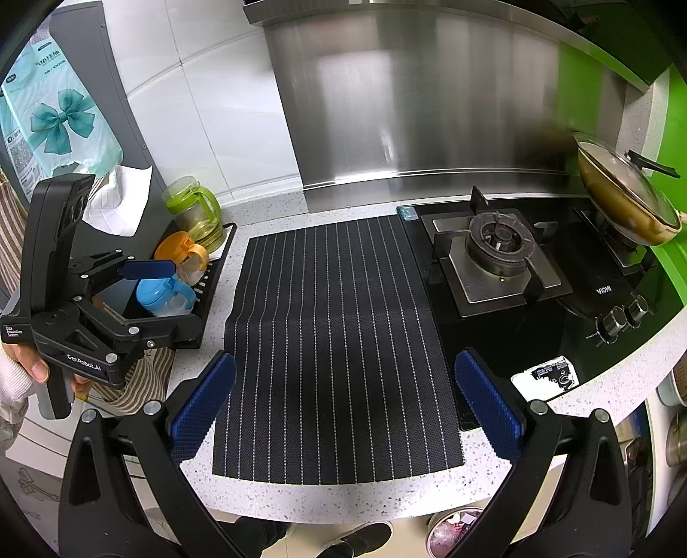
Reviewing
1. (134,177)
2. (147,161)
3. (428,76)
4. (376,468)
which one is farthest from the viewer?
(147,161)

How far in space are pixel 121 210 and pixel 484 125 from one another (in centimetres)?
61.4

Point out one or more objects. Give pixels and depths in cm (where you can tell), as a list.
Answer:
- orange cup (180, 253): 39.4 cm
- blue cup (163, 295): 34.0 cm
- gas hob (494, 257): 33.9 cm
- lidded pan (623, 192)
- green jug (193, 214): 44.9 cm
- black rack (206, 291): 43.4 cm

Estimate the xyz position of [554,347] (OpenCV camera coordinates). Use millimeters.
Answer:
(289, 94, 267)

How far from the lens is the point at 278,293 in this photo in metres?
0.41

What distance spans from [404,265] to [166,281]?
14.64 inches

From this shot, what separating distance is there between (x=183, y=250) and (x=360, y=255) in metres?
0.31

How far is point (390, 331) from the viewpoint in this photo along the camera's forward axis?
0.34 m

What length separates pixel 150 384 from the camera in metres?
0.28

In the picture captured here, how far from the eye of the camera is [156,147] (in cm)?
38.6

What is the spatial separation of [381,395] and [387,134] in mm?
424

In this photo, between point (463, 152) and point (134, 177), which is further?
point (463, 152)

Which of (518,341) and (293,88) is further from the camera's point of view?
(293,88)

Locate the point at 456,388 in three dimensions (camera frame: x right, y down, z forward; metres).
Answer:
(0.134, 0.131, 0.274)

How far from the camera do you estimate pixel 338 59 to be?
31.8 cm

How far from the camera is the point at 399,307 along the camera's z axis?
36.0 centimetres

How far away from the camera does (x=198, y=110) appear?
352 mm

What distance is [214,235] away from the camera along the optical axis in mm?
490
